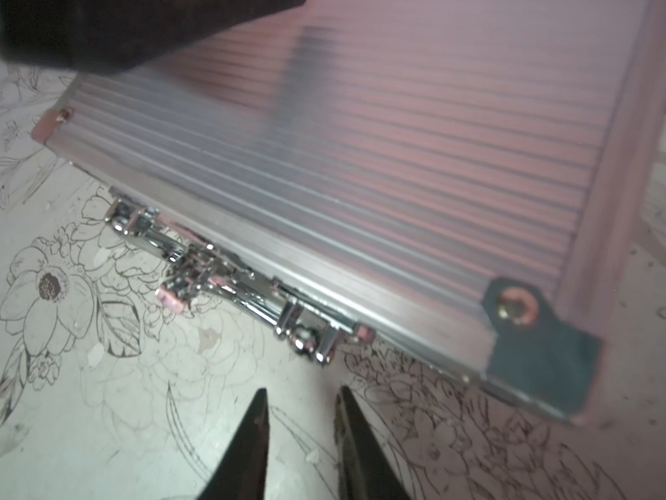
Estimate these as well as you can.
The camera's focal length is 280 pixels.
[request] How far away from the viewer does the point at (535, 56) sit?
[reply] 8 cm
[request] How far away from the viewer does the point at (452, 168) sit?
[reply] 7 cm
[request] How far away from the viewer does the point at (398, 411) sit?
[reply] 11 cm
